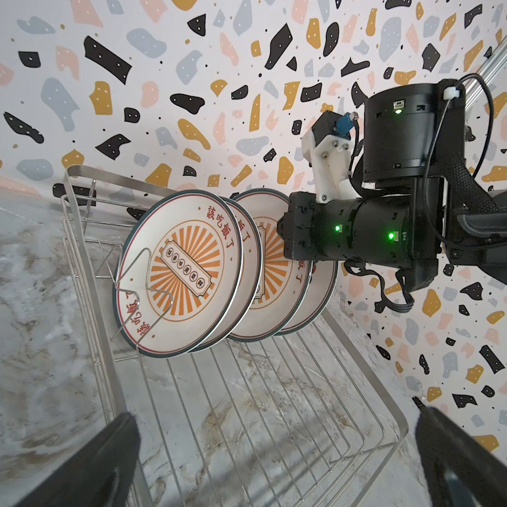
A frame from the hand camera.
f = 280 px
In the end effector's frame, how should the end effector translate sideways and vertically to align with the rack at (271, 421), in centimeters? Left 0.7 cm and down 25.0 cm.
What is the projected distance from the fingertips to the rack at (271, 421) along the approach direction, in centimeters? 18.1 cm.
